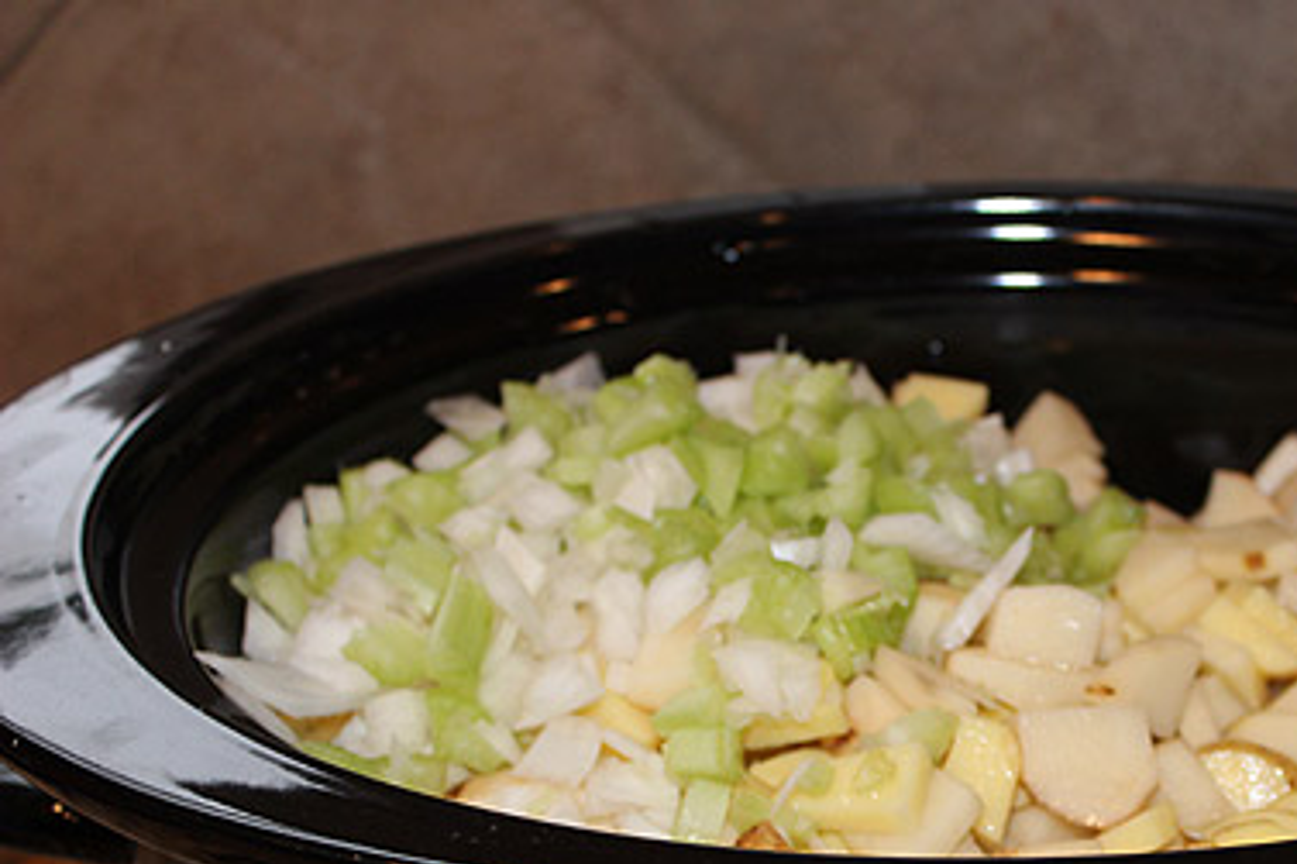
Guess the length of the white onion piece located at <280, 686>. Use m.
Answer: 0.028 meters
I want to know how far the white onion piece located at <280, 686> is from the camera. Use m.
Answer: 0.581 meters
